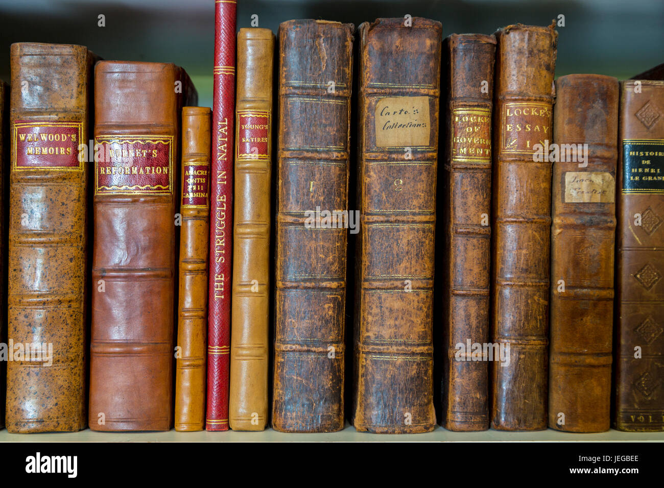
Can you tell how far the leather-bound book located at <396, 226> is from the camera (metres)? Reply in plain English. Answer: From the lens, the leather-bound book located at <396, 226> is about 0.408 meters away.
how long is the leather-bound book located at <396, 226> actually, not in the image
(Unit: metres) Reply in plain English. Answer: Along its longest axis, the leather-bound book located at <396, 226> measures 0.208 meters.
The leather-bound book located at <396, 226> and the aged paper label located at <402, 121>: distance (metres)? Reply in plain English. Answer: The segment joining the leather-bound book located at <396, 226> and the aged paper label located at <402, 121> has a length of 0.053 meters.
